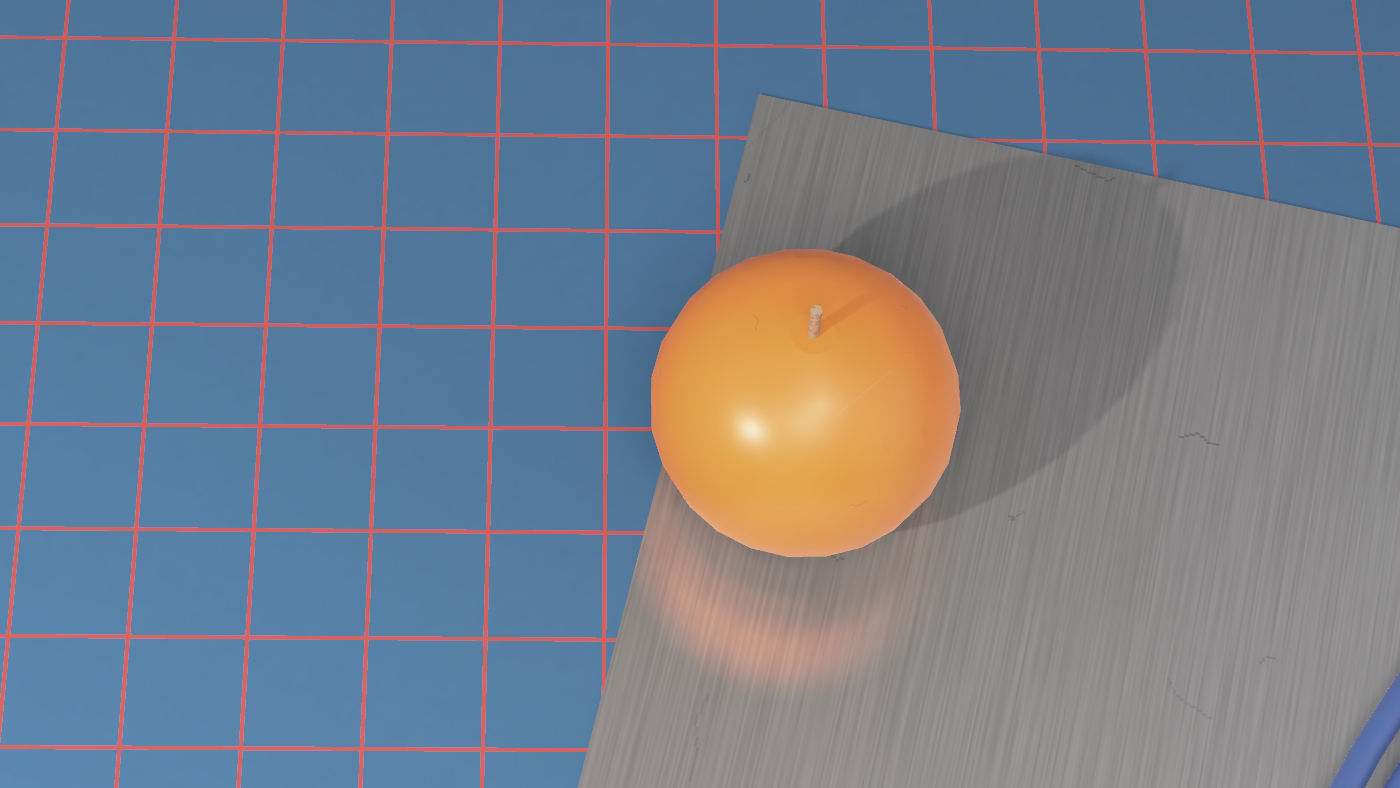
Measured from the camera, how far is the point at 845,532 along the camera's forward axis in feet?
2.391

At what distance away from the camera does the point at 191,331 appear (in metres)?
0.785

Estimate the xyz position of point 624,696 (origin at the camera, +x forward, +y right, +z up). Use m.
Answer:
(0.746, -0.016, -0.066)

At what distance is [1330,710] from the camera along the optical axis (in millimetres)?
750

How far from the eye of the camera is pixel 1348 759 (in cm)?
73.8

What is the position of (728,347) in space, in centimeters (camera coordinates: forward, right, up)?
(72.1, 0.6, 1.0)

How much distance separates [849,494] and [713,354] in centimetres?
4.1

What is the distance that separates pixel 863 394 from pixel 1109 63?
0.499 feet

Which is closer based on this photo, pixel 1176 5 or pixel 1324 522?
pixel 1324 522

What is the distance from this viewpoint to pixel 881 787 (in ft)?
2.421

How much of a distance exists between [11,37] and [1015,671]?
28.5 centimetres

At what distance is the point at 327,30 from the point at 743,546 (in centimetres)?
16.9

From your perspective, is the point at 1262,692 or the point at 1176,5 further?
the point at 1176,5

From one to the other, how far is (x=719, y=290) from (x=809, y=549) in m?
0.059

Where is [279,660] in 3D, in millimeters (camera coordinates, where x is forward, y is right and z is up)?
(748, -92, -58)

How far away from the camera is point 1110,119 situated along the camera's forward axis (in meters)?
0.820

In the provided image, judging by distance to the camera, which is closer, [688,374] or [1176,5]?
[688,374]

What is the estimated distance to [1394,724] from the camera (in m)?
0.742

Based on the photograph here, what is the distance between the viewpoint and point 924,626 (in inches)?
29.76

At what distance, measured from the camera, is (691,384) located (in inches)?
28.49
